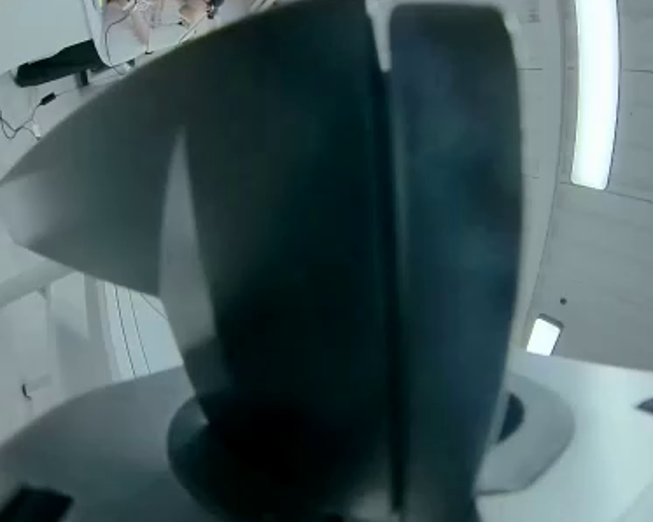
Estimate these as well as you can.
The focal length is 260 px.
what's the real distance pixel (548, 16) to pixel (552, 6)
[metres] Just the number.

0.063

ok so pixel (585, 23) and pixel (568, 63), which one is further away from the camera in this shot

pixel (568, 63)

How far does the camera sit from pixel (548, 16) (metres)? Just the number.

0.702

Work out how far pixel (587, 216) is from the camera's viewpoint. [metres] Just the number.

1.217

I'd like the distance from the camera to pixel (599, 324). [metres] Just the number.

1.421

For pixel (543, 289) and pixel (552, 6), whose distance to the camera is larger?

pixel (543, 289)

